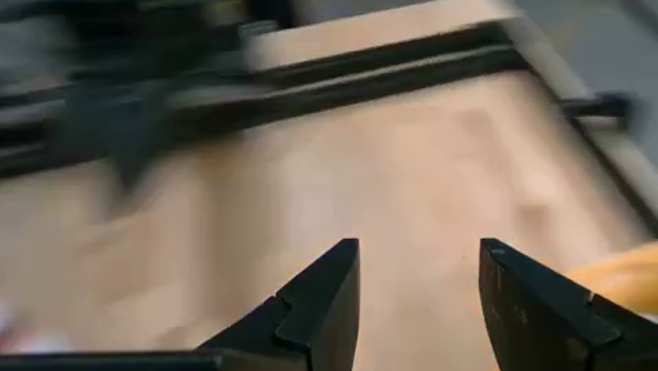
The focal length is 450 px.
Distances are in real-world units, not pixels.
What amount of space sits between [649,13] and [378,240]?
2309mm

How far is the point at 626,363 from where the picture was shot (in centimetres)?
4.8

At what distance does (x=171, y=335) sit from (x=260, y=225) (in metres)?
0.116

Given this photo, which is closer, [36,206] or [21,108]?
[36,206]

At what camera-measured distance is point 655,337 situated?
0.181 feet

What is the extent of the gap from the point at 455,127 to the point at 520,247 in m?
0.156

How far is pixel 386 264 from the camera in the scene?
1.237ft

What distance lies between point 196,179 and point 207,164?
0.022 m

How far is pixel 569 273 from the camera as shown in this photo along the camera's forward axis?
34.0 cm

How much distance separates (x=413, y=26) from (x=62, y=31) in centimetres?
44.2

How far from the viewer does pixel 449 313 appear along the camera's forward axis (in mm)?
341

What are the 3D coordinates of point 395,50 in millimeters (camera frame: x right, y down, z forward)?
(83, -167, 543)

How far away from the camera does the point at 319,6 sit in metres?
2.368

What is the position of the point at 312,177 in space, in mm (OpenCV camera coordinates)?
(-15, -8, 454)

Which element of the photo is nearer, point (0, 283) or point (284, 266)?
point (284, 266)

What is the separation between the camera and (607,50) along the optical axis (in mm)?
1809

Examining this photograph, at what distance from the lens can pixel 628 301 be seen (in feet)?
0.940

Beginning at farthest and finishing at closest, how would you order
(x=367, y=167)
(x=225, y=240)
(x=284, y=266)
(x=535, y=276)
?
(x=367, y=167) → (x=225, y=240) → (x=284, y=266) → (x=535, y=276)

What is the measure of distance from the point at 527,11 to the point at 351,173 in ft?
6.812

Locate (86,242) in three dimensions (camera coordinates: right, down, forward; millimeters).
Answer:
(-226, 53, 446)

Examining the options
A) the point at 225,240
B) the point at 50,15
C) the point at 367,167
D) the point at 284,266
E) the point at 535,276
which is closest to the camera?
the point at 535,276

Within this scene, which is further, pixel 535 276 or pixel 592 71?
pixel 592 71

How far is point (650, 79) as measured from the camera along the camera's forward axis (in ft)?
5.450
